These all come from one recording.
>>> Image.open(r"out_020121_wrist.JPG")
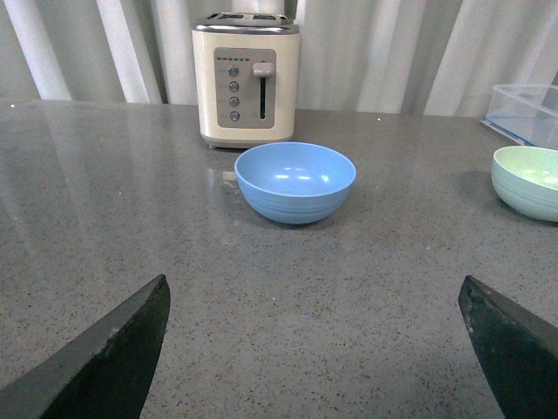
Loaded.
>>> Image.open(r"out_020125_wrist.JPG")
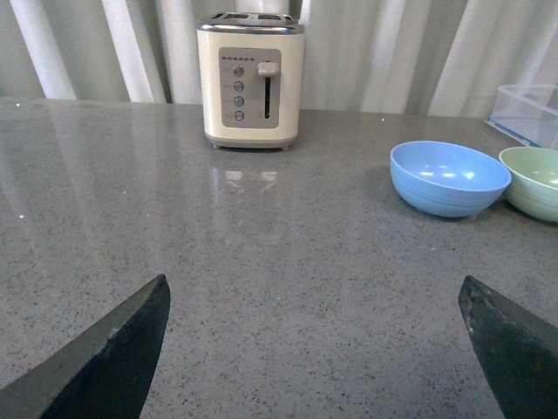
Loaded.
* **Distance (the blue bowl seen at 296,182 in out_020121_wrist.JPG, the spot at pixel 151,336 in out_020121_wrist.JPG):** 36.9cm
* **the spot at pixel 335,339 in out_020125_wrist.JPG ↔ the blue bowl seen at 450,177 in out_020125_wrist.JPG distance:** 32.2cm
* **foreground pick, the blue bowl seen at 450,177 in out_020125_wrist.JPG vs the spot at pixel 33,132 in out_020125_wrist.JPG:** the blue bowl seen at 450,177 in out_020125_wrist.JPG
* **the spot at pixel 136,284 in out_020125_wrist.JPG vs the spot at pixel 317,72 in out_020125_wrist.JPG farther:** the spot at pixel 317,72 in out_020125_wrist.JPG
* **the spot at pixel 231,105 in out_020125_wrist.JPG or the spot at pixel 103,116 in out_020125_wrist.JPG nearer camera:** the spot at pixel 231,105 in out_020125_wrist.JPG
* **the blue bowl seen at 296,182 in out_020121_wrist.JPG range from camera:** 44.5cm
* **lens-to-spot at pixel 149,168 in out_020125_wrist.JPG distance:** 49.5cm
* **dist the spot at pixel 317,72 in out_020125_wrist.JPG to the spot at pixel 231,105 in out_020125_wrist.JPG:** 29.6cm
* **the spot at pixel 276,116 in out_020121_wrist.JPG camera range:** 51.8cm
